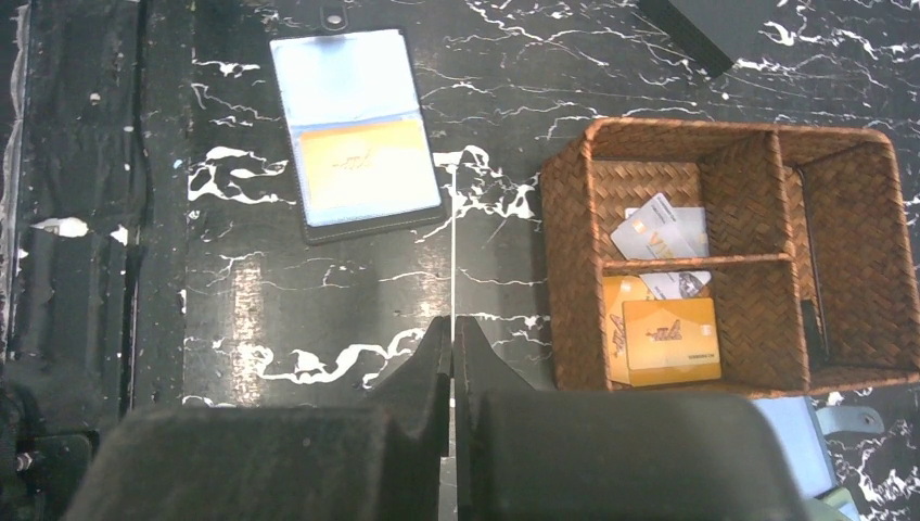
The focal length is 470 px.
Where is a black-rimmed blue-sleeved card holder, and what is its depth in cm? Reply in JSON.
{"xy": [345, 76], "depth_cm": 34.5}
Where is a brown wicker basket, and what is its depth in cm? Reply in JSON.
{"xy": [570, 272], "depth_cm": 32.1}
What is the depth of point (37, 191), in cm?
30.4
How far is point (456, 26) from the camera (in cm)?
37.9
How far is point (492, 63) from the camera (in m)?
0.381
